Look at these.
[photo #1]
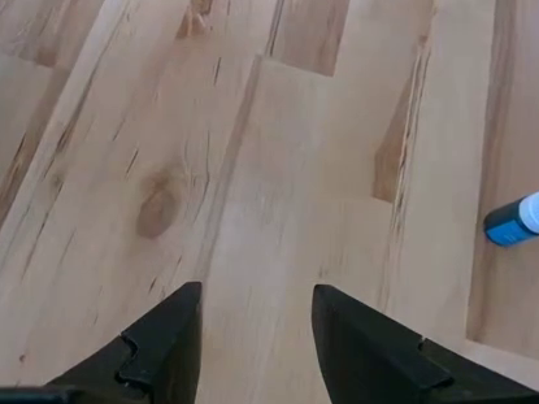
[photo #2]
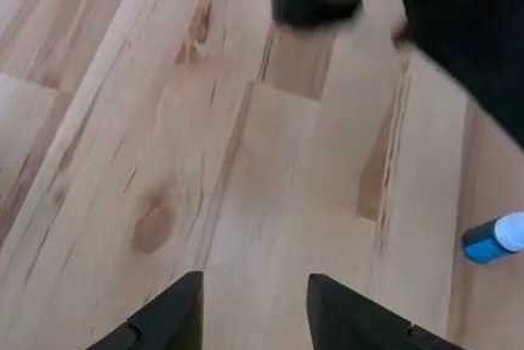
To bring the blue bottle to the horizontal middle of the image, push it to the left.
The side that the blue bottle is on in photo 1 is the right.
